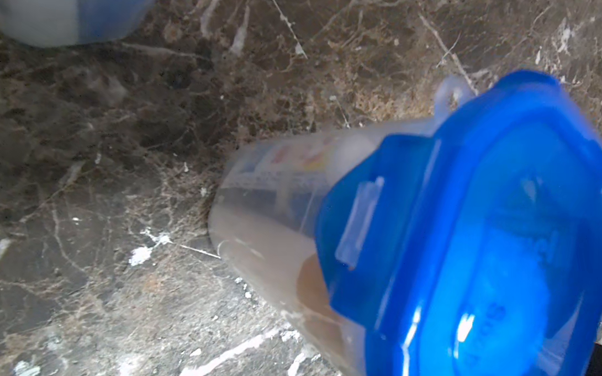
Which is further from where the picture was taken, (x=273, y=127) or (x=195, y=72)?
(x=273, y=127)

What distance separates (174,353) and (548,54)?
1.240 feet

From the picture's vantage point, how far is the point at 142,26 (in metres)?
0.173

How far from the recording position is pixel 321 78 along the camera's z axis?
0.722ft

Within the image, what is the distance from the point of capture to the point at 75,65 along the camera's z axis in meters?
0.161

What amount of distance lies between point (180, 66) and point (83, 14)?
0.192 feet

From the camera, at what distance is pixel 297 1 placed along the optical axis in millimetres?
210

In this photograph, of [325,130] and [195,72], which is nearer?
[195,72]

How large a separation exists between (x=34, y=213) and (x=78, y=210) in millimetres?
15

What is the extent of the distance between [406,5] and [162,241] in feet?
0.664

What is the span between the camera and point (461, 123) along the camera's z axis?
6.9cm

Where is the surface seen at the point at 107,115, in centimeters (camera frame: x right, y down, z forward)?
(-8.3, -2.8, 16.7)

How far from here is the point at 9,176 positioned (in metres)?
0.151

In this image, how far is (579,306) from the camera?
8.9 centimetres

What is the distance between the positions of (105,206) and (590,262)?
0.179 meters

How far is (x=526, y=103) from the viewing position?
7.4 cm

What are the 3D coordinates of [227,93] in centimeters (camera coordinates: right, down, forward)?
(-3.7, -4.3, 19.3)

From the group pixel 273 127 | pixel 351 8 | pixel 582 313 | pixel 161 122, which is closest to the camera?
pixel 582 313

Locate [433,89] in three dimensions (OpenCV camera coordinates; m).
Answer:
(0.094, -0.064, 0.267)

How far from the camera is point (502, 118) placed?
7.1 centimetres

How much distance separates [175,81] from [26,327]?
0.118 metres

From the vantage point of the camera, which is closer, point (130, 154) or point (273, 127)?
point (130, 154)

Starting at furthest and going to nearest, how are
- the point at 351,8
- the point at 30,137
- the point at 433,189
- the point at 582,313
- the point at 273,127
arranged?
1. the point at 351,8
2. the point at 273,127
3. the point at 30,137
4. the point at 582,313
5. the point at 433,189
